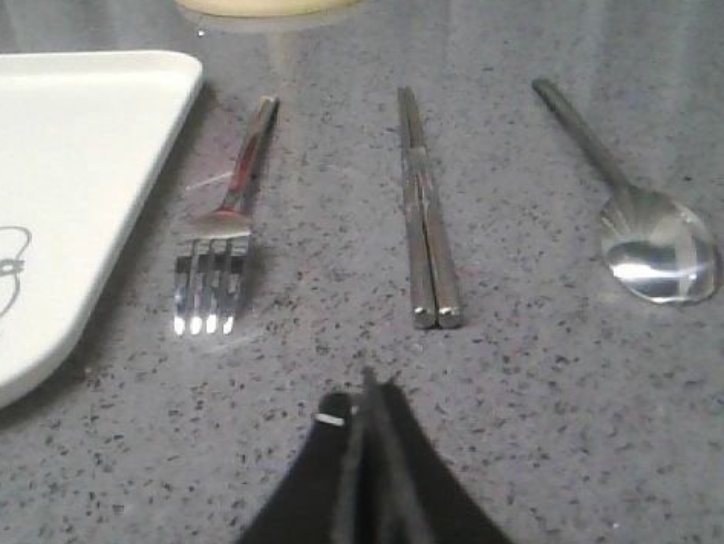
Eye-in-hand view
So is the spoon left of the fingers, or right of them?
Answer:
right
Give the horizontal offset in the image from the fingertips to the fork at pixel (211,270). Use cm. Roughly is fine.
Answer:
left: 5
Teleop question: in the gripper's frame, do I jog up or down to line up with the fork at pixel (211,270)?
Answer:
down
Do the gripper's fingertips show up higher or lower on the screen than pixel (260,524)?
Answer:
higher
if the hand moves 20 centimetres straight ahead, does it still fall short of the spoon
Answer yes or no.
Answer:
no
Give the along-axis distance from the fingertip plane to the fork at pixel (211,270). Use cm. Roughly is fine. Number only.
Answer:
13
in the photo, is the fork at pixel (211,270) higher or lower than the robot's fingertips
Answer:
higher
